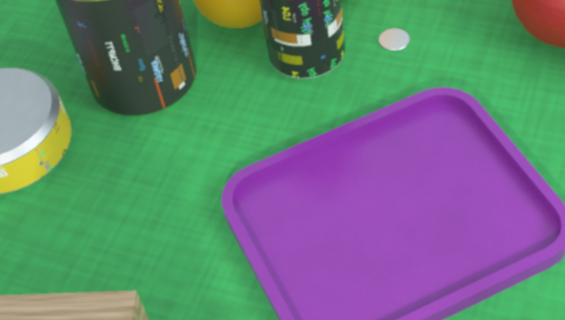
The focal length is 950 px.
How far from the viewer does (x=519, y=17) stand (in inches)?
24.36

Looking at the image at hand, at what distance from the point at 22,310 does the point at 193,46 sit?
239 millimetres

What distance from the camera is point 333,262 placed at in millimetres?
545

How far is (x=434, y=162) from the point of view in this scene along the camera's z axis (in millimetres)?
582

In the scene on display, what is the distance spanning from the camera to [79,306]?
1.684ft

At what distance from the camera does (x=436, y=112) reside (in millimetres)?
607

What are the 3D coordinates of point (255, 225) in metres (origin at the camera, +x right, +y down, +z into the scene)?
(-0.016, 0.039, 0.568)

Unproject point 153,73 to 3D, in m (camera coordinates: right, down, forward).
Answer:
(-0.082, -0.055, 0.607)

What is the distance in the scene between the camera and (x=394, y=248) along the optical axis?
0.547 m

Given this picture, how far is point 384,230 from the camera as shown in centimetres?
55.5

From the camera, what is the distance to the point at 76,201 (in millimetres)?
598

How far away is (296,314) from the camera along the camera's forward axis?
0.527 metres

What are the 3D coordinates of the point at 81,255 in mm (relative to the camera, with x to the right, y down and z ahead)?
(-120, 57, 572)
